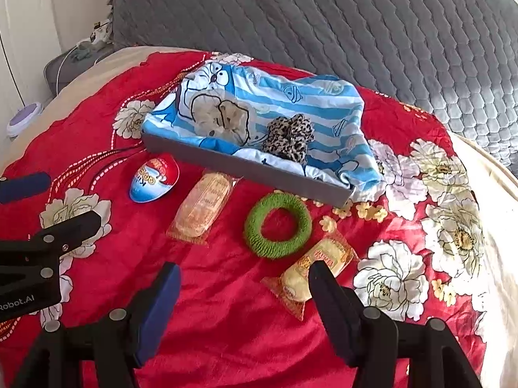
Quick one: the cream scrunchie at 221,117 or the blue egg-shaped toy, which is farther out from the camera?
the cream scrunchie
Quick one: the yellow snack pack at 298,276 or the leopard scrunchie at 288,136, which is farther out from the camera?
the leopard scrunchie
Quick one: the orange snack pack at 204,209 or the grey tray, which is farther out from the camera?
the grey tray
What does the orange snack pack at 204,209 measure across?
42 mm
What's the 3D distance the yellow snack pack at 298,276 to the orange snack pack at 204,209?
122 mm
